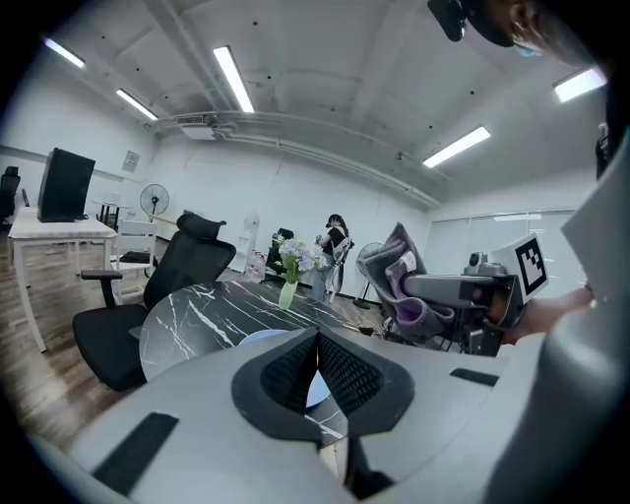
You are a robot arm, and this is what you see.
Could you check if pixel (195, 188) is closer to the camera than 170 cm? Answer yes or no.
no
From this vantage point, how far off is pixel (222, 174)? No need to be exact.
294 cm
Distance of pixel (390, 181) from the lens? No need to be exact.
268 cm
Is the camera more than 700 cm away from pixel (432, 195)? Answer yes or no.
no
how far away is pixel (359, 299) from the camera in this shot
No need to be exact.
320 cm
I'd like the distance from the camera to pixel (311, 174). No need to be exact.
308 cm
